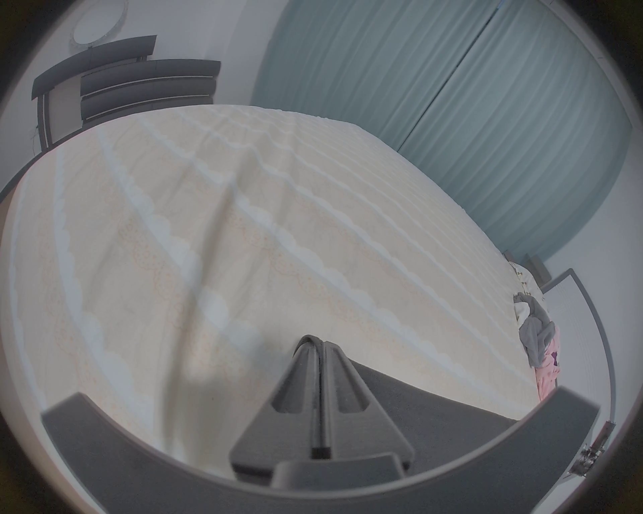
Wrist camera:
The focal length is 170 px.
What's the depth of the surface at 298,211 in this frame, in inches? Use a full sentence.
From the viewpoint of this photo, the surface at 298,211 is 6.9in away.
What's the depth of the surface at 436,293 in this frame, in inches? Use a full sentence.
From the viewpoint of this photo, the surface at 436,293 is 7.8in away.
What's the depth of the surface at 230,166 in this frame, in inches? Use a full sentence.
From the viewpoint of this photo, the surface at 230,166 is 6.8in away.
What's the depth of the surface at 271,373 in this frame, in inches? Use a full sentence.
From the viewpoint of this photo, the surface at 271,373 is 3.3in away.
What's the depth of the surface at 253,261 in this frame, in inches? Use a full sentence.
From the viewpoint of this photo, the surface at 253,261 is 4.8in away.
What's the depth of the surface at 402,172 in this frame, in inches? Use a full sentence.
From the viewpoint of this photo, the surface at 402,172 is 22.0in away.
